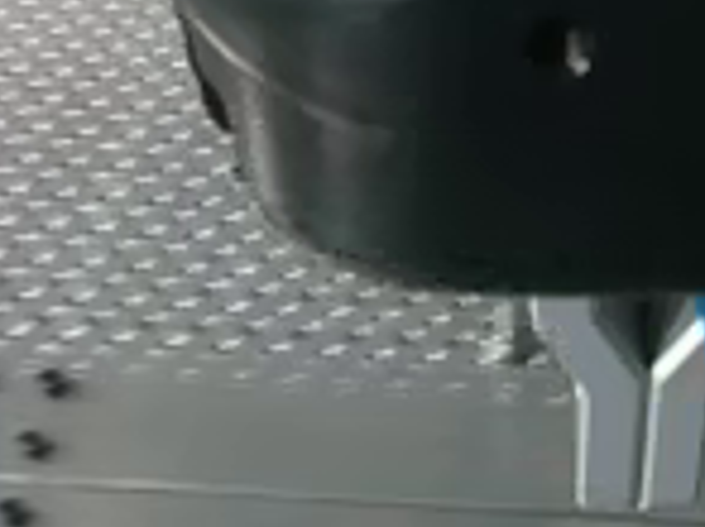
Distance of pixel (486, 304) from camera < 18 inches? (yes/no)
Answer: No.
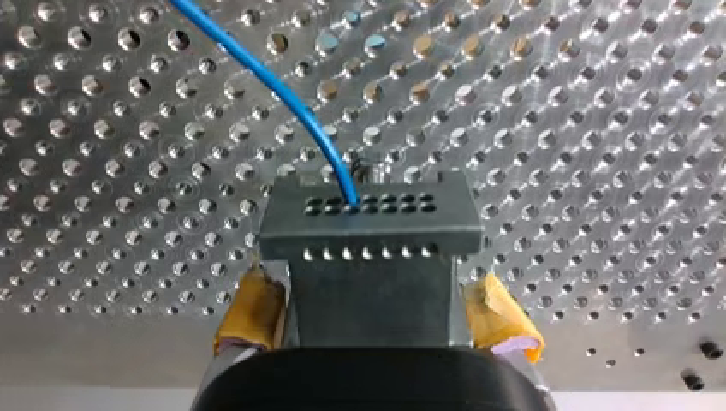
Distance of pixel (586, 26) from camera < 4.9 inches? (yes/no)
Answer: No.
